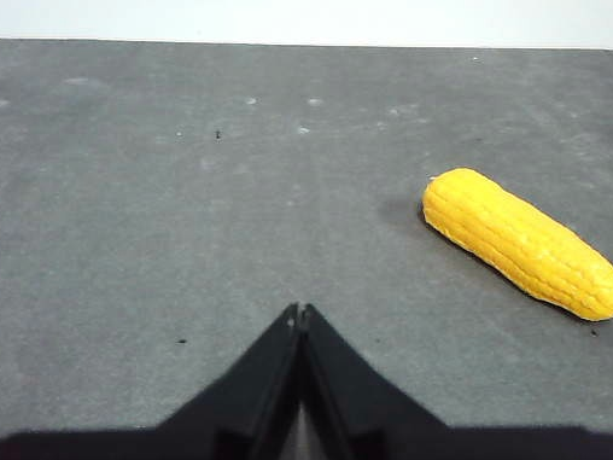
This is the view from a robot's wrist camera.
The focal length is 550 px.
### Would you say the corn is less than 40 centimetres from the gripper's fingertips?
yes

